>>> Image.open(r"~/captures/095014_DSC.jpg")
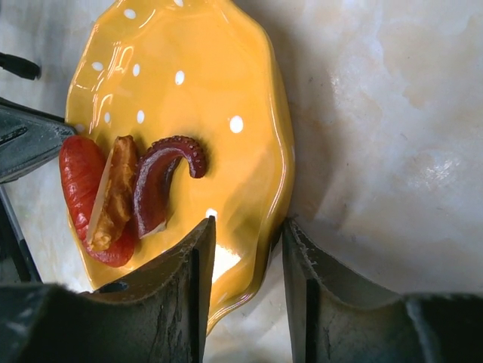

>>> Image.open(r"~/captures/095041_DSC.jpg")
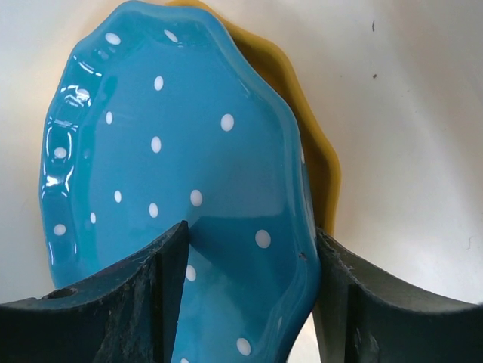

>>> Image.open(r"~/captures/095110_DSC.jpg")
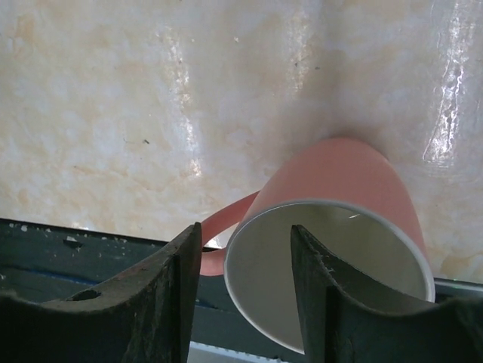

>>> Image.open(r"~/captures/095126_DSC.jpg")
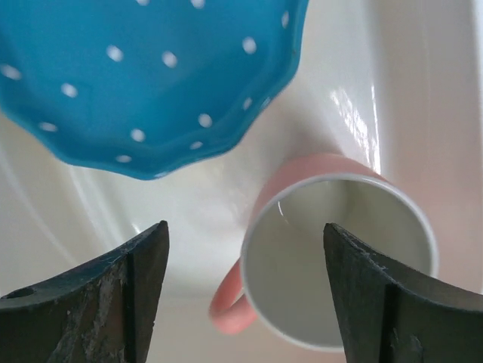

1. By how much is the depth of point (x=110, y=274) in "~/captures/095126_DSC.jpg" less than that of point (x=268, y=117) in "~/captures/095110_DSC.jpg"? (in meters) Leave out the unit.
0.122
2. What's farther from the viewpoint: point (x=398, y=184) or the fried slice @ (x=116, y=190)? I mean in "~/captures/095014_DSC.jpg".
fried slice @ (x=116, y=190)
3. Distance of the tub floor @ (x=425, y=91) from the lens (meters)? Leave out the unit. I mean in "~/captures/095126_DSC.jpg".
0.172
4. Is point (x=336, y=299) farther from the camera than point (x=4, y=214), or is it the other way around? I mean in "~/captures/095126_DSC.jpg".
point (x=4, y=214)
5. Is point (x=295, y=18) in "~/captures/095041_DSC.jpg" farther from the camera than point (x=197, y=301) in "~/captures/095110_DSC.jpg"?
No.
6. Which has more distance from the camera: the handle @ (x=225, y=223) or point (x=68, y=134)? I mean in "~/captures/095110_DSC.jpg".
point (x=68, y=134)
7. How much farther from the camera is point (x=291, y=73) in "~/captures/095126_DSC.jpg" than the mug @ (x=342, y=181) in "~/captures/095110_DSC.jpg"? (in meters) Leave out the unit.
0.042
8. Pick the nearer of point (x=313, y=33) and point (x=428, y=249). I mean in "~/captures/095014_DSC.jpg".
point (x=428, y=249)
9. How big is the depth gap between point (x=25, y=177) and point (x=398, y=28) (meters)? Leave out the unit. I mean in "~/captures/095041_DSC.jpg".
0.093
